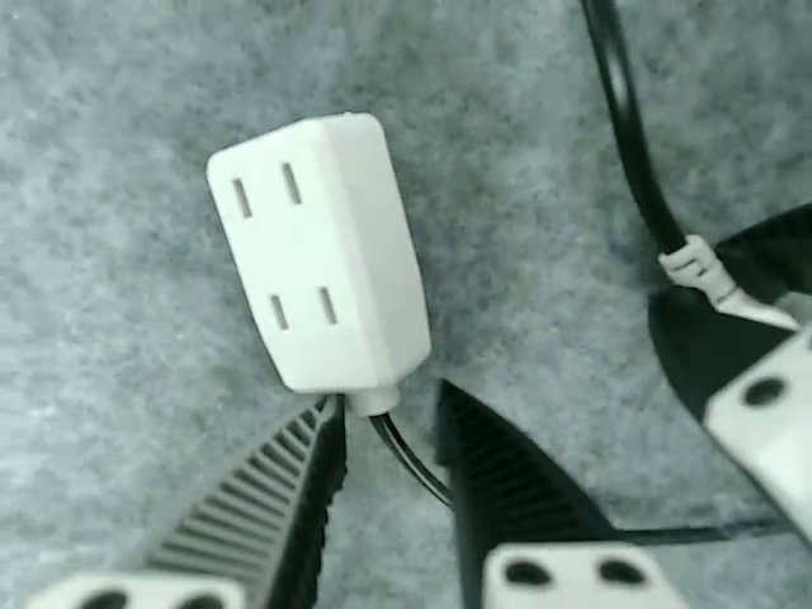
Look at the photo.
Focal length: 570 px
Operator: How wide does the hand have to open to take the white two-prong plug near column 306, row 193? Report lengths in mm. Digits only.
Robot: 35
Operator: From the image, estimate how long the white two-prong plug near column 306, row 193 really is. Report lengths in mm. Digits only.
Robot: 56
